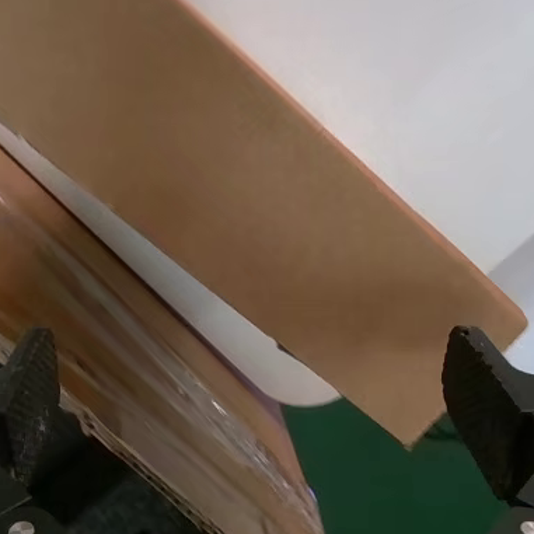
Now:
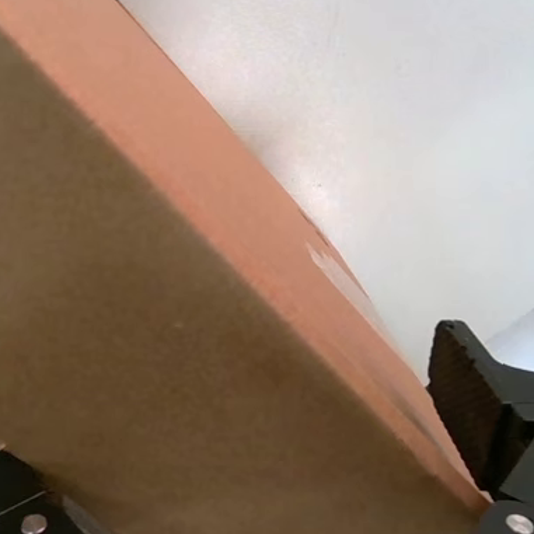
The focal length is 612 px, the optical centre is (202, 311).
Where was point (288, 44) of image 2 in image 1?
[273, 35]
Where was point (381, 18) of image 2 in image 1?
[351, 5]
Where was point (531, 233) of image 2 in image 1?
[510, 179]
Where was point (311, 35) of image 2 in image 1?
[292, 26]
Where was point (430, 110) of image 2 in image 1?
[404, 78]
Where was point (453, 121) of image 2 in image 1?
[425, 86]
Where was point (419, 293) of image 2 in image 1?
hidden
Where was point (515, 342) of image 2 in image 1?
out of view
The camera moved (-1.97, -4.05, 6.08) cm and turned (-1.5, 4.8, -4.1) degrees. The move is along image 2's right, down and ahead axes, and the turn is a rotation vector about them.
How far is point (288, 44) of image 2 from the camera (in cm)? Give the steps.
Same point in image 1: (273, 35)
Lens distortion: small
Without the rotation = (273, 35) rotated by (1.5, -4.8, 4.1) degrees = (242, 22)
Shift in x = 242 - 288 = -46 px
Pixels from centre = 242 - 202 = 40 px
Depth = (focal length * move right - pixels from centre * move ahead) / shift = (612 * (-1.97) - 40 * 6.08) / (-46) = (-1205.64 - 243.2) / (-46) = -1448.84 / (-46) = 31.5 cm
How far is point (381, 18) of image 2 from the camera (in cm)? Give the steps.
Same point in image 1: (351, 5)
Lens distortion: small
Without the rotation = (351, 5) rotated by (1.5, -4.8, 4.1) degrees = (321, 0)
Shift in x = 321 - 381 = -60 px
Pixels from centre = 321 - 202 = 119 px
Depth = (focal length * move right - pixels from centre * move ahead) / shift = (612 * (-1.97) - 119 * 6.08) / (-60) = (-1205.64 - 723.52) / (-60) = -1929.16 / (-60) = 32.2 cm
